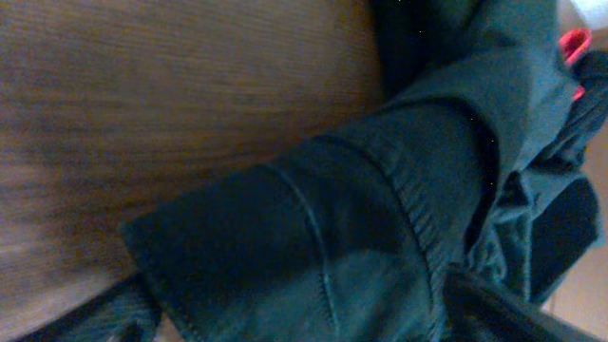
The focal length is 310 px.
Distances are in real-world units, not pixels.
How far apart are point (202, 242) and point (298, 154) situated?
46 millimetres

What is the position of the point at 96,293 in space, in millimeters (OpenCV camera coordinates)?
(-70, 41, 103)

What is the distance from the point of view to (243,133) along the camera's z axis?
136 millimetres

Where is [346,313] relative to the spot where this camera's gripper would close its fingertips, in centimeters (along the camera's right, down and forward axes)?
(1.5, 1.3, 0.7)

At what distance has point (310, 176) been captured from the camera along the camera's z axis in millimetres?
104

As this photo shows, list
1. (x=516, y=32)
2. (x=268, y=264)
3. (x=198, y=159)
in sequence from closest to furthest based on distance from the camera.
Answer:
(x=268, y=264)
(x=198, y=159)
(x=516, y=32)

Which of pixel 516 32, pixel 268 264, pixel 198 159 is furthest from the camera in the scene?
pixel 516 32

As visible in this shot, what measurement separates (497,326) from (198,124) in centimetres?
11.4

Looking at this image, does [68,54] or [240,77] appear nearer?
[68,54]

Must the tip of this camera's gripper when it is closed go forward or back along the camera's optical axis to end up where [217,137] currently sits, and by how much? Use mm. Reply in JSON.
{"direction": "forward", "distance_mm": 32}

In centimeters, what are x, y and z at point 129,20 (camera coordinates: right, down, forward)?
(-5.9, -5.1, 10.3)

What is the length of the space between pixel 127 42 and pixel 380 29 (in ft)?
0.492

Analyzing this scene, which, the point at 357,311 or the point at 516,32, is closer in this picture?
the point at 357,311

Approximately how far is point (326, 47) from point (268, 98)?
4.9cm

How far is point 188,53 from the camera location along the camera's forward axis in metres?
0.117

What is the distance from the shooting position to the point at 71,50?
0.093 meters

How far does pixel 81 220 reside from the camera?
9.9 cm

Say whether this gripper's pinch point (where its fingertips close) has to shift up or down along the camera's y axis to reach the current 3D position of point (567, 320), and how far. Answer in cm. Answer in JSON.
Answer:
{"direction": "down", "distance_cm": 32.7}

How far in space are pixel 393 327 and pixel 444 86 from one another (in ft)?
0.383

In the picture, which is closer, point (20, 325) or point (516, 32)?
point (20, 325)

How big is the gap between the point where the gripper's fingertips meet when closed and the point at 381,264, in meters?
0.030

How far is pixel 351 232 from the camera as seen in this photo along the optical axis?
103 mm

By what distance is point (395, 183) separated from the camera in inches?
4.34

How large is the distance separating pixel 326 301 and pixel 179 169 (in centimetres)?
7.2

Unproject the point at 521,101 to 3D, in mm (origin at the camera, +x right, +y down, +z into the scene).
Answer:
(128, -42, 181)

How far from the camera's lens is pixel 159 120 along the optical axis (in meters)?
0.112

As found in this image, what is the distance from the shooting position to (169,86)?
113 mm
